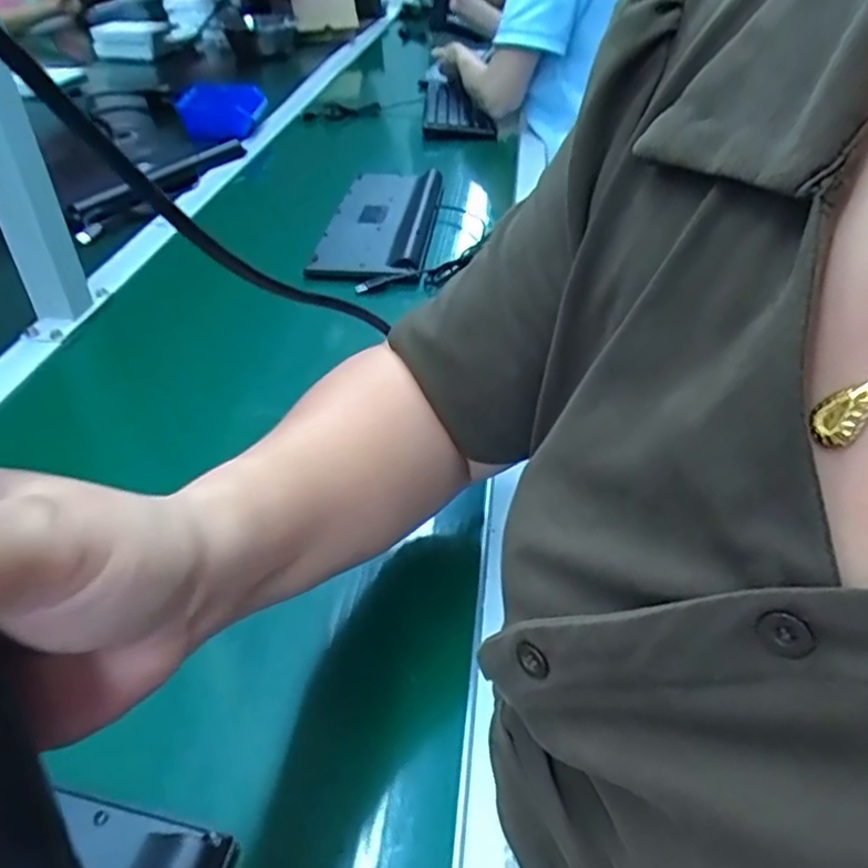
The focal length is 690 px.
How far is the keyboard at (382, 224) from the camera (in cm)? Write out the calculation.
Edge pixels: (306, 276), (440, 174)
Actual size ≈ 20.8 cm
Size in the image = sqrt((440 - 306)^2 + (276 - 174)^2) = 168 px
Distance from the camera = focal length * actual size / size in the image = 690 * 20.8 / 168 = 85.4 cm
